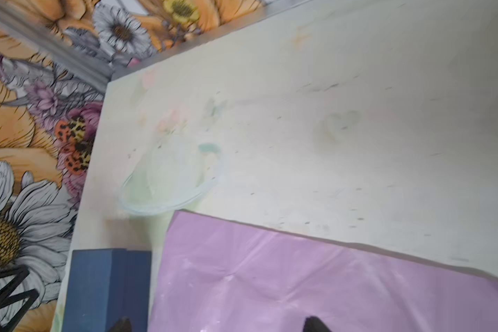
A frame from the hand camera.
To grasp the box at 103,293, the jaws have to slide left.
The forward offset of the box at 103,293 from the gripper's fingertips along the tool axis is 183 mm.
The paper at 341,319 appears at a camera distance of 228 mm.
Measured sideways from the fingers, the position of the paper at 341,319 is 123 mm right.
